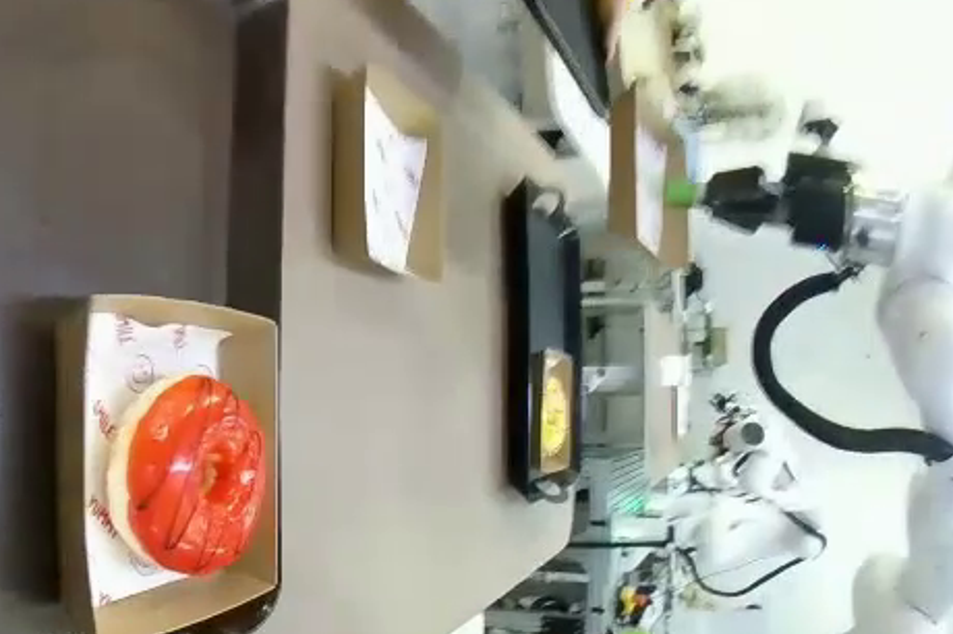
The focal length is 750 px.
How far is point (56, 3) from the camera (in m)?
0.285
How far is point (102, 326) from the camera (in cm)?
30.5
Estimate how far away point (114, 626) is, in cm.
29.6
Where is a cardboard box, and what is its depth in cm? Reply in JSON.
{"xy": [643, 141], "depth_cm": 58.5}
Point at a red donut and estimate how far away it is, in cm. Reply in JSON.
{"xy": [187, 456], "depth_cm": 32.1}
